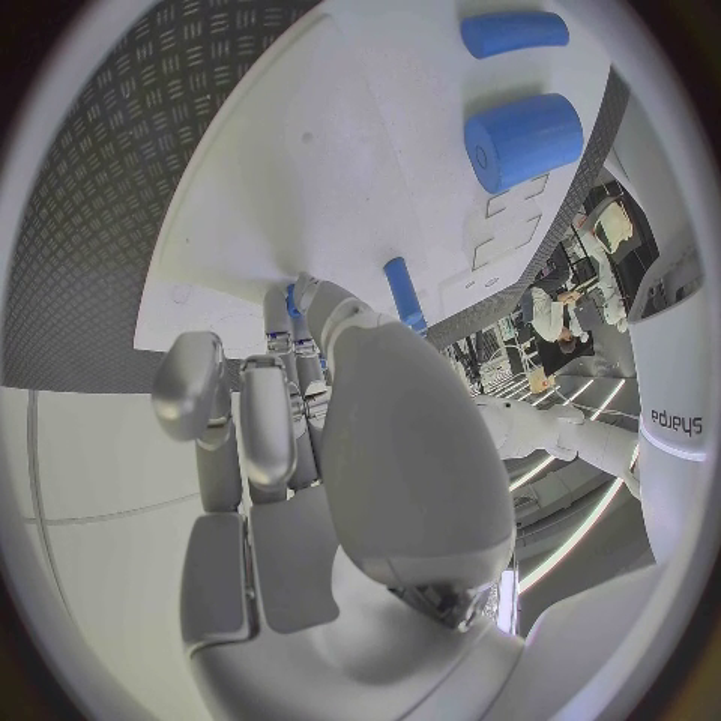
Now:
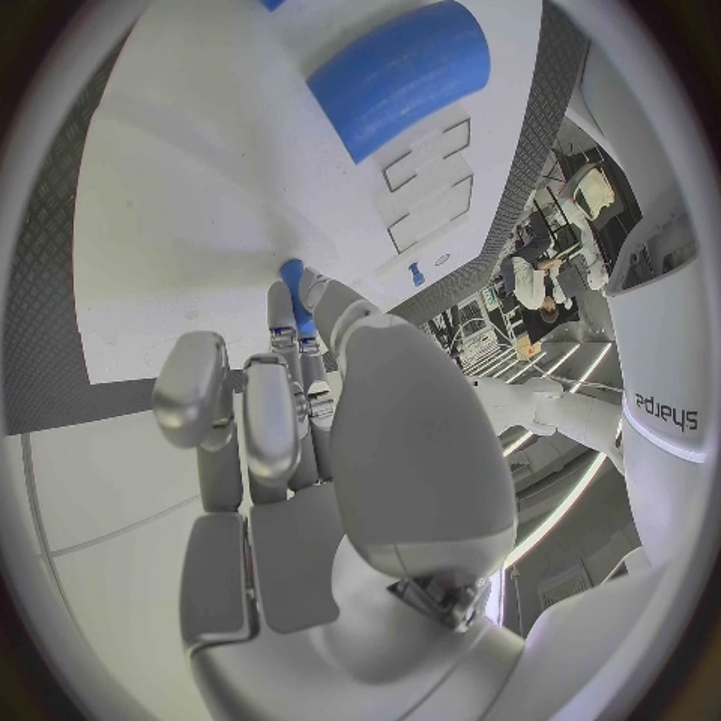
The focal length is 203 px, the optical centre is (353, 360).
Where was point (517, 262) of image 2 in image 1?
[536, 292]
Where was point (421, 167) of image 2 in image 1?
[509, 203]
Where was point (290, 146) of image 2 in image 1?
[440, 159]
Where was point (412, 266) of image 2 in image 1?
[469, 284]
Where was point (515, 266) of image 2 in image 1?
[534, 297]
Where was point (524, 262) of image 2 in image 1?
[543, 293]
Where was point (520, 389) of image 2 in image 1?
[545, 414]
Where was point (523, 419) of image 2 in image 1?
[547, 443]
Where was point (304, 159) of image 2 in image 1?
[443, 174]
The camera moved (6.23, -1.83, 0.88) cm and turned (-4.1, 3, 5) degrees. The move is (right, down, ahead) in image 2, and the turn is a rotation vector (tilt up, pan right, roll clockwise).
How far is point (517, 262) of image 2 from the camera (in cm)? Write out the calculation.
In image 1: (536, 292)
Lens distortion: too large to triangulate
Estimated depth ≈ 133.1 cm
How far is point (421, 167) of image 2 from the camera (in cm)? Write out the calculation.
In image 1: (509, 203)
Lens distortion: too large to triangulate
Estimated depth ≈ 9.8 cm
